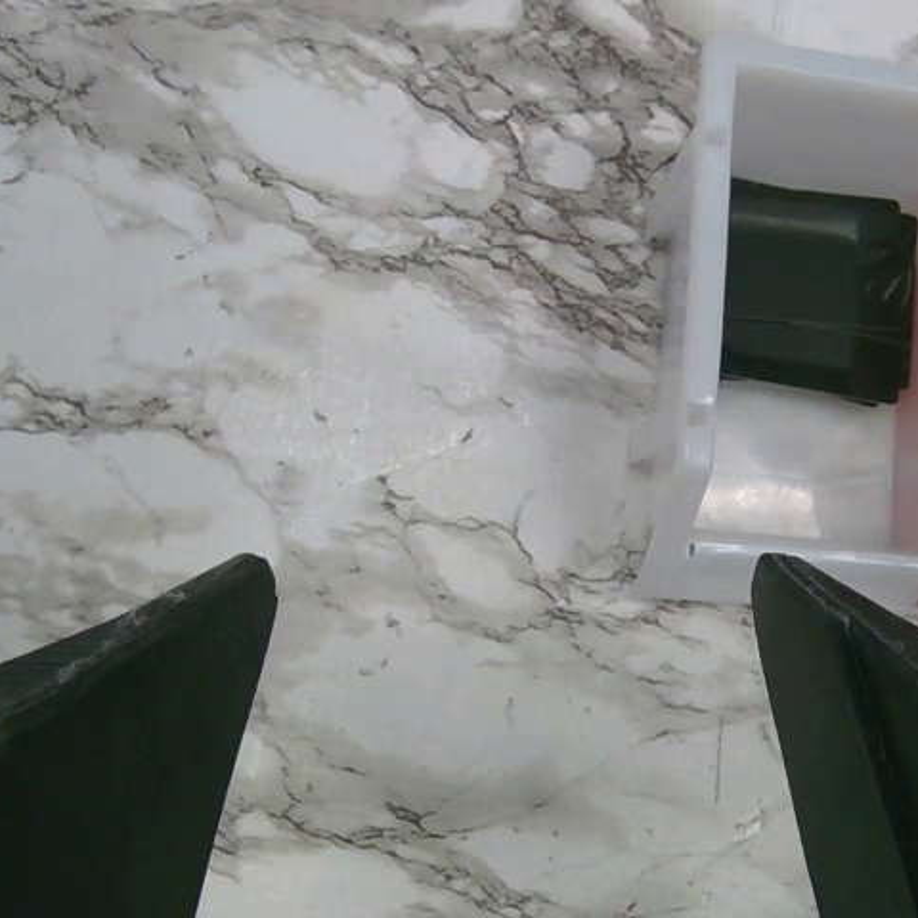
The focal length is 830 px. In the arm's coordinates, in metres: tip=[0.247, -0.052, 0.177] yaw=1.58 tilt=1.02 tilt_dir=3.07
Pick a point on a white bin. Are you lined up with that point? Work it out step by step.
White bin: at (890, 492)
Spot straight below the gripper: (479, 581)
Gap right in the image ~ 0.164 m
Gap up in the image ~ 0.035 m
Image right, in the arm's axes = (cos(yaw), sin(yaw)) = (cos(1.58), sin(1.58)) = (-0.009, 1.000)
Image up, in the arm's axes = (-sin(yaw), cos(yaw)) = (-1.000, -0.009)
Move = gap right * image right + gap up * image up = 0.164 * (-0.009, 1.000) + 0.035 * (-1.000, -0.009) = (-0.036, 0.164) m
Goal = tip + move = (0.247, -0.052) + (-0.036, 0.164) = (0.211, 0.112) m
Length of the move = sqrt((-0.036)**2 + 0.164**2) = 0.168 m
Lined up (within 0.02 m)? 0.168 >= 0.02, so no
